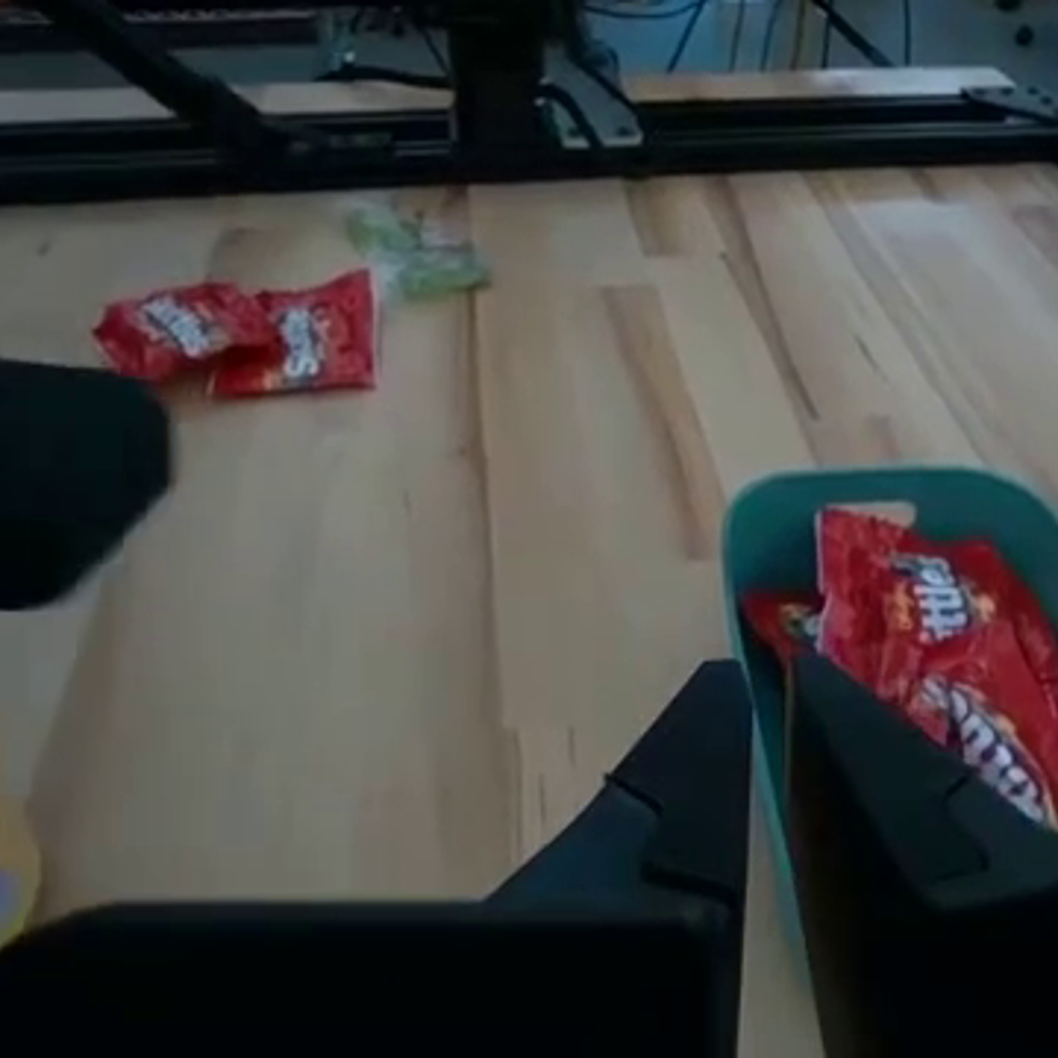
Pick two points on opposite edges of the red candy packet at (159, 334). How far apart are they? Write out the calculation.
True size: about 6.8 cm
Edges: (106, 351), (255, 305)
Apparent size = sqrt((255 - 106)^2 + (351 - 305)^2) = 156 px
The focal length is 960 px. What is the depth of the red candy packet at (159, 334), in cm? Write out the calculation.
Distance = focal length * true size / apparent size = 960 * 6.8 / 156 = 41.8 cm
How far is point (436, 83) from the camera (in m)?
0.632
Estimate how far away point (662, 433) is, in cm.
40.7
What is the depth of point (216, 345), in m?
0.425
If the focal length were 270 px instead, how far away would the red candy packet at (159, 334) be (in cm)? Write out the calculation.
Distance = focal length * true size / apparent size = 270 * 6.8 / 156 = 11.8 cm
